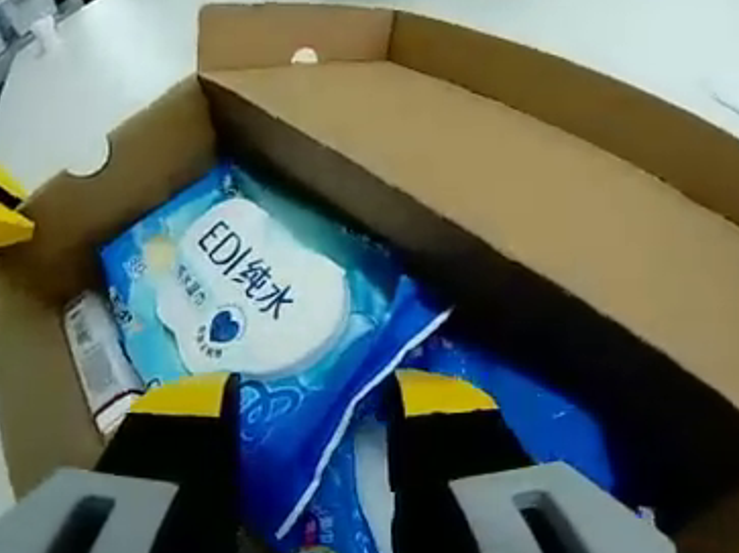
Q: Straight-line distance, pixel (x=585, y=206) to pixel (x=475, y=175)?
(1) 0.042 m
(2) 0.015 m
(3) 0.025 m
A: 1
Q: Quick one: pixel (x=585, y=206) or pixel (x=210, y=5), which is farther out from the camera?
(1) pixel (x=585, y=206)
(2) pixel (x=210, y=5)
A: 2
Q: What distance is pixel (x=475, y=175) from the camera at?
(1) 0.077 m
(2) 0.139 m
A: 2
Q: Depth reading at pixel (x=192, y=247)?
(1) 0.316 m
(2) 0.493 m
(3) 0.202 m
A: 3
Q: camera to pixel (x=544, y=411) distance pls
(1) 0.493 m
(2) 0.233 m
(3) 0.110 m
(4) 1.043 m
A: 3
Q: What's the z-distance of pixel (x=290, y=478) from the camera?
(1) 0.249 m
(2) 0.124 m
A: 2
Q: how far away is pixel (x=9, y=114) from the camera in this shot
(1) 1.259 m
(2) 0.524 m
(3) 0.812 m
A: 2
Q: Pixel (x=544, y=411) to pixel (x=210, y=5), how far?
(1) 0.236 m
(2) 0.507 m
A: 1
